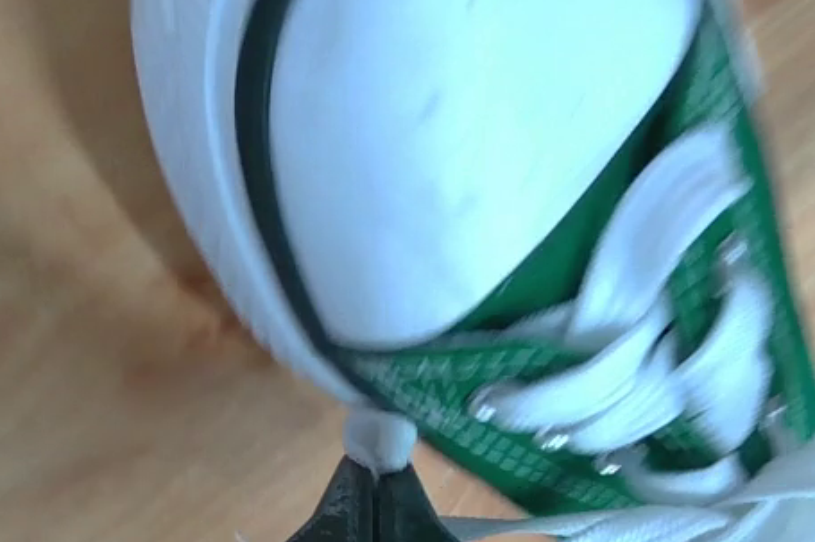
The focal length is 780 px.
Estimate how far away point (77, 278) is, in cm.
12.4
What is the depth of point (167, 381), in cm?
14.2
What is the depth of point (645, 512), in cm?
13.4
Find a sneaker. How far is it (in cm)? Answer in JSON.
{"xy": [452, 126], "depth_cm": 8.9}
